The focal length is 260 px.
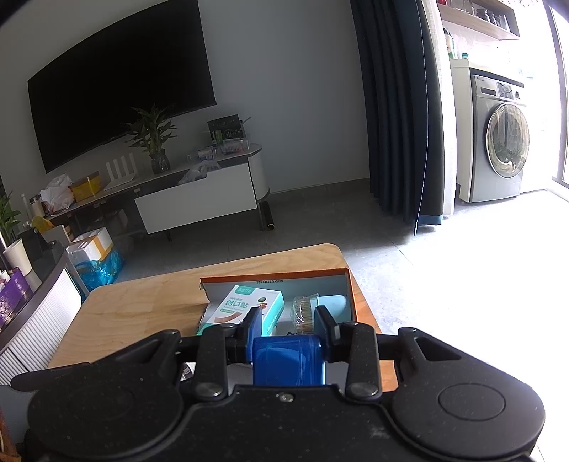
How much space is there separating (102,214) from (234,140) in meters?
0.91

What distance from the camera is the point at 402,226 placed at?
128.3cm

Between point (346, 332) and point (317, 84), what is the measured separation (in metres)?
1.62

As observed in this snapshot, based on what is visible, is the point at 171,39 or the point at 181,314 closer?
the point at 181,314

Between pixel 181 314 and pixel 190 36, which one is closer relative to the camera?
pixel 181 314

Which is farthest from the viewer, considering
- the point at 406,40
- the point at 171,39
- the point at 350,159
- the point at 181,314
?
the point at 350,159

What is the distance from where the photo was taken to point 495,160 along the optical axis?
118.2cm

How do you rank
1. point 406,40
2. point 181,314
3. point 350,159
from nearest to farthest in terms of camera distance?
point 181,314, point 406,40, point 350,159

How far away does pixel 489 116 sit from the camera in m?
1.06

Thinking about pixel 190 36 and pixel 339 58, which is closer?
pixel 190 36

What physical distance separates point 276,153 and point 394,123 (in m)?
0.75

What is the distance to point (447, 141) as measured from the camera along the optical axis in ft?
3.31

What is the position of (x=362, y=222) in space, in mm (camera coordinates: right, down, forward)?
(406, -144, 1373)

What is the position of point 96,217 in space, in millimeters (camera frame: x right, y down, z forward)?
(-1174, -200, 1333)

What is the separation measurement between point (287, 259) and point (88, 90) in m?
1.72

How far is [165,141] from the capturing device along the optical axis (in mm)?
1282

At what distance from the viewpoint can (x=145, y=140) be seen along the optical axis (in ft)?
4.05

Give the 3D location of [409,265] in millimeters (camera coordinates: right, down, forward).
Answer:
(508, 66, 1015)

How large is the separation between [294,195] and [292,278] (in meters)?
1.40

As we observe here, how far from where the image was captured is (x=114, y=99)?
1.17m

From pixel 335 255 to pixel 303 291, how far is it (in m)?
0.13

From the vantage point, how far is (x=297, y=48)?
1225 millimetres

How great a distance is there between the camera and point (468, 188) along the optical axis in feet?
4.35
